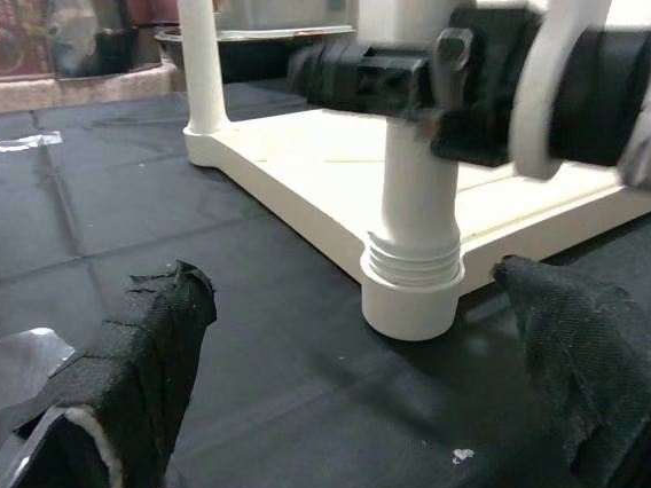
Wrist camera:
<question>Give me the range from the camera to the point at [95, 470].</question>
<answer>Approx. 6.1 centimeters.</answer>
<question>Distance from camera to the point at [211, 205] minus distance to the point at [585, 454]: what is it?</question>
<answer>Approx. 34.5 centimeters.</answer>
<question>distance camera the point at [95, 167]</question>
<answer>Approx. 49.6 centimeters.</answer>
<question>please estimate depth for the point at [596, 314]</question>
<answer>Approx. 7.3 centimeters.</answer>
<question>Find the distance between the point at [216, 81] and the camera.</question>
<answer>Approx. 48.0 centimeters.</answer>
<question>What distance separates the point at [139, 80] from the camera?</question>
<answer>Approx. 111.8 centimeters.</answer>
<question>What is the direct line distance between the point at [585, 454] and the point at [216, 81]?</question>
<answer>Approx. 48.3 centimeters.</answer>
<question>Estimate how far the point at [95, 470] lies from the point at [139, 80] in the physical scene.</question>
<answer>Approx. 122.0 centimeters.</answer>
